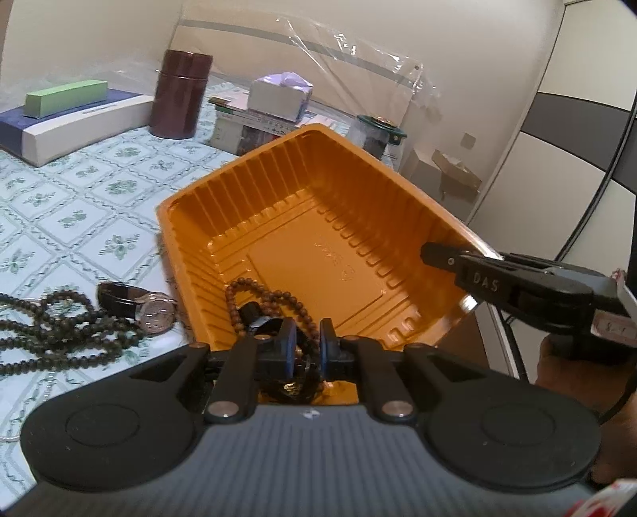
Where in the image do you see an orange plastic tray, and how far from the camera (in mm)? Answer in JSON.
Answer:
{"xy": [358, 191], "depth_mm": 289}

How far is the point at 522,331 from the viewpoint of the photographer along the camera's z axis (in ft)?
3.18

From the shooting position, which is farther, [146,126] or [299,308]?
[146,126]

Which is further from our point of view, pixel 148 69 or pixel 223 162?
pixel 148 69

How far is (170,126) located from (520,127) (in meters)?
1.83

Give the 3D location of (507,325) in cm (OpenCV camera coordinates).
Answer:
(86.6, 32.3, 107.5)

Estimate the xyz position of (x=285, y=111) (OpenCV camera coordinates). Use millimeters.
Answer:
(-45, -249, 484)

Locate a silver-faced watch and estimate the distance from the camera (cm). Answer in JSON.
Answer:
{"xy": [152, 311], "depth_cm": 20.3}

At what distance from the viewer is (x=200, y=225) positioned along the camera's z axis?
0.31m

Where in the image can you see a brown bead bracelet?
(266,294)

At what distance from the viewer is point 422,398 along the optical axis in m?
0.07

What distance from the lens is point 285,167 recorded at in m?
0.33

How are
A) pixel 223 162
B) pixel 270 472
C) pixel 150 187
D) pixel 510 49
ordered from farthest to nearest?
pixel 510 49 → pixel 223 162 → pixel 150 187 → pixel 270 472

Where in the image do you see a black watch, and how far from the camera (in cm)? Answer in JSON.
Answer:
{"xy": [271, 321], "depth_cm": 22.2}

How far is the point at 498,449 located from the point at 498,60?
2.00 metres

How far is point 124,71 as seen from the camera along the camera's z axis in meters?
1.01

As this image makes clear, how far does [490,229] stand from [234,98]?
4.982 feet

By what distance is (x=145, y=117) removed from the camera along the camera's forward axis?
1.753 feet

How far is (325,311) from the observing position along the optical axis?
0.25 metres

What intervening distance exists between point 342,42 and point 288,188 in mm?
1492

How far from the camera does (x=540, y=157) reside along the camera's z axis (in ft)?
3.68
